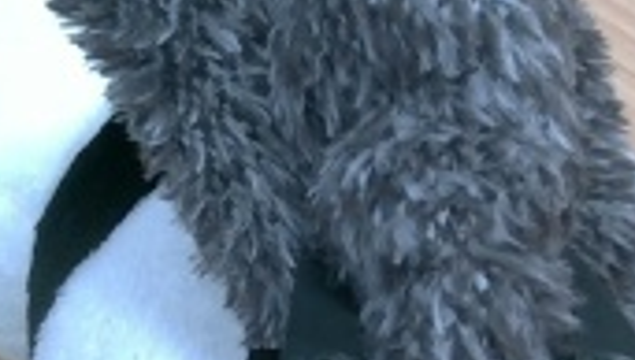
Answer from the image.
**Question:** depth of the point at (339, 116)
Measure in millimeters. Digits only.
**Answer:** 89

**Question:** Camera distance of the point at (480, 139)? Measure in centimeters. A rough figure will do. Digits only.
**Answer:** 8

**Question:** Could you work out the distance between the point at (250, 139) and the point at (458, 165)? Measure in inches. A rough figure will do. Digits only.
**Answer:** 1

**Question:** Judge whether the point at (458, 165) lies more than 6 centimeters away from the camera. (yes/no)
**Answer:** Yes

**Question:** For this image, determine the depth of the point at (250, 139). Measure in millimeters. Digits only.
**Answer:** 96

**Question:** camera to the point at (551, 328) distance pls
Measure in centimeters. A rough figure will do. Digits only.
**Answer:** 8

